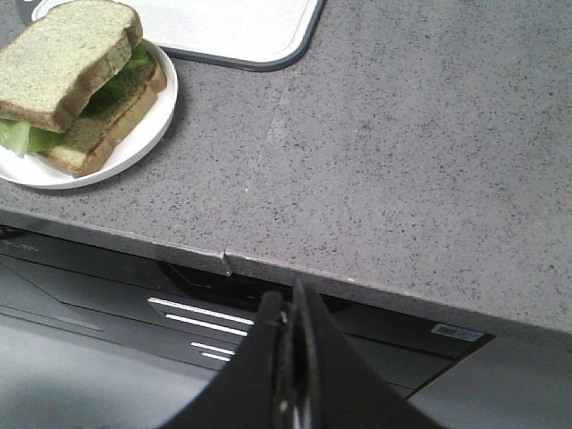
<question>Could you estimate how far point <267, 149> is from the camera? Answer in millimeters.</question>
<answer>~379 mm</answer>
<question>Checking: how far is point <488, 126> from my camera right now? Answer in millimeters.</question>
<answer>~379 mm</answer>
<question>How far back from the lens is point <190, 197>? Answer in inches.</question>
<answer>~14.1 in</answer>
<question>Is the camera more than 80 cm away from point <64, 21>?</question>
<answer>No</answer>
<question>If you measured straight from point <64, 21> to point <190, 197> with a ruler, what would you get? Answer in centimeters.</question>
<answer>~19.4 cm</answer>
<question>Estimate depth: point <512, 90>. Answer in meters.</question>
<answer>~0.399 m</answer>
